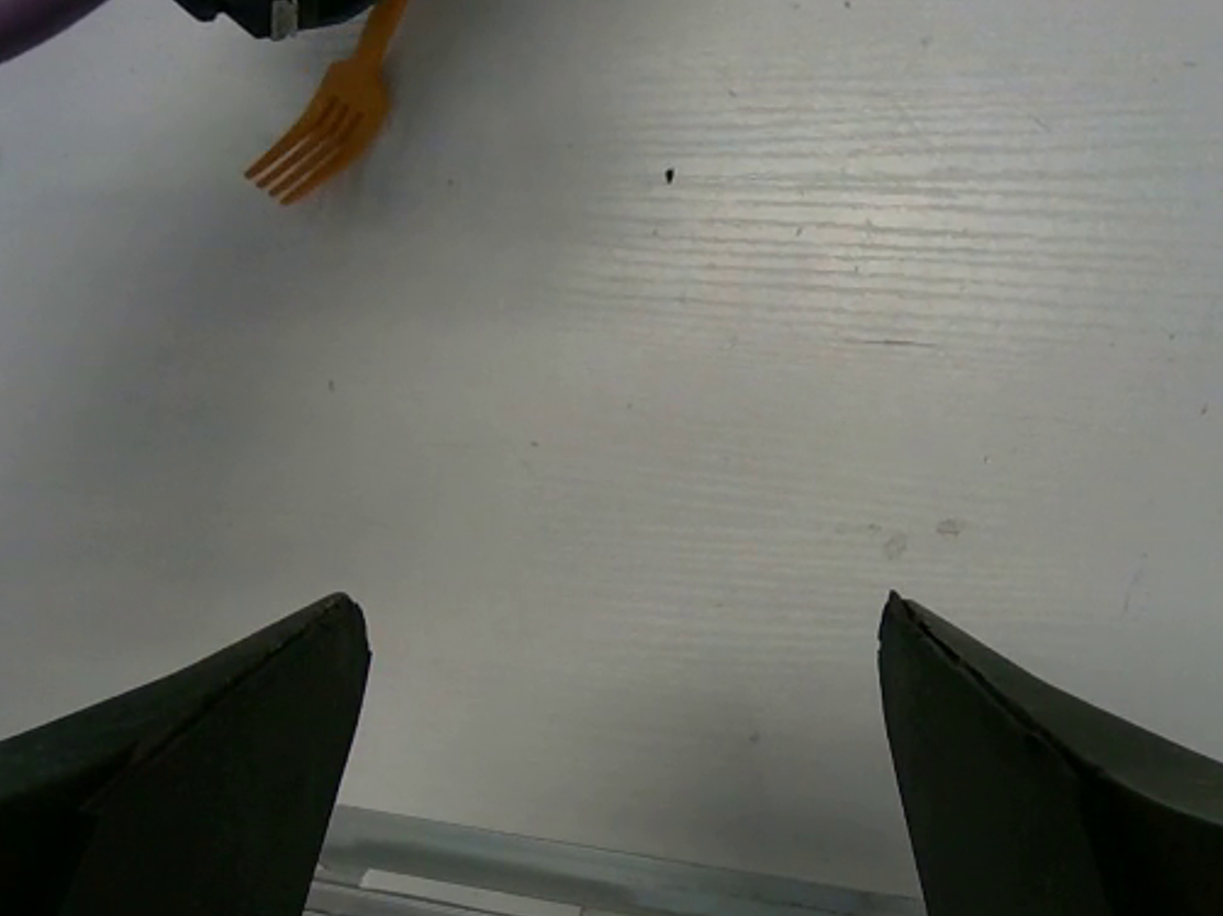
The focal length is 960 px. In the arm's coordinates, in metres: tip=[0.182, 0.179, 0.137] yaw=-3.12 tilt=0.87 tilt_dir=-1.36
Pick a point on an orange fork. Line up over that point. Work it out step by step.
Orange fork: pixel (332, 135)
Spot straight below the gripper: (740, 558)
Offset right in the picture ~ -0.125 m
Offset up in the picture ~ 0.127 m
Picture right, in the arm's axes = (cos(yaw), sin(yaw)) = (cos(-3.12), sin(-3.12)) = (-1.000, -0.022)
Picture up, in the arm's axes = (-sin(yaw), cos(yaw)) = (0.022, -1.000)
Move = offset right * picture right + offset up * picture up = -0.125 * (-1.000, -0.022) + 0.127 * (0.022, -1.000) = (0.128, -0.124) m
New position = tip + move = (0.182, 0.179) + (0.128, -0.124) = (0.310, 0.055) m
Length of the move = sqrt(0.128**2 + (-0.124)**2) = 0.178 m
Lined up to begin with (within 0.02 m)? 0.178 >= 0.02, so no
